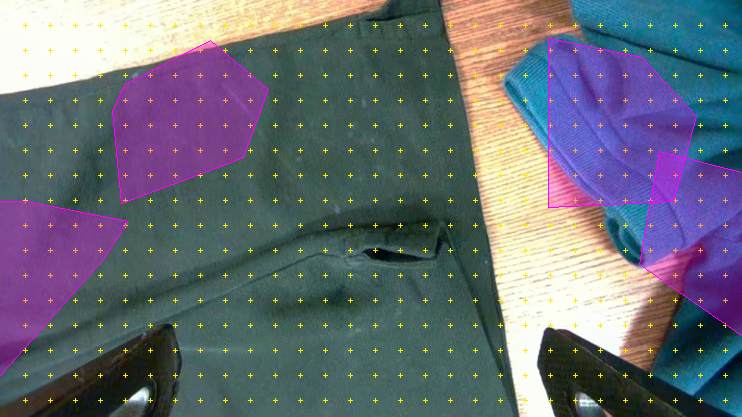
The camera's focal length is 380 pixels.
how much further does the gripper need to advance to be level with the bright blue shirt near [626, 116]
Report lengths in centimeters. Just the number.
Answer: 11.1
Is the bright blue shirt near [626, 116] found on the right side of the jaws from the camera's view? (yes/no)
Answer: yes
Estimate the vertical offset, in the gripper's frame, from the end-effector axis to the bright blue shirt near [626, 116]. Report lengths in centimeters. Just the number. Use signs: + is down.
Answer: -3.6
